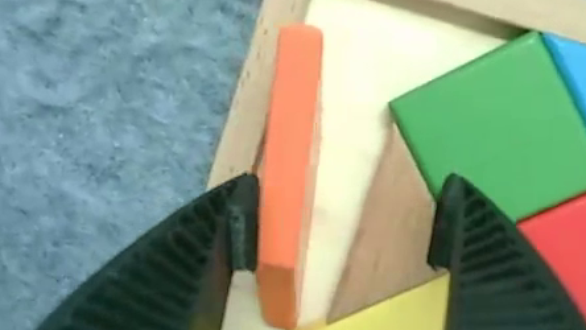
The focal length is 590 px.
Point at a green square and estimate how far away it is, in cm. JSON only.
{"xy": [496, 123], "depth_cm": 12.7}
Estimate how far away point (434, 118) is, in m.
0.129
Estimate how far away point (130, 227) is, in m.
0.153
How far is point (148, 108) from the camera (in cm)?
15.1
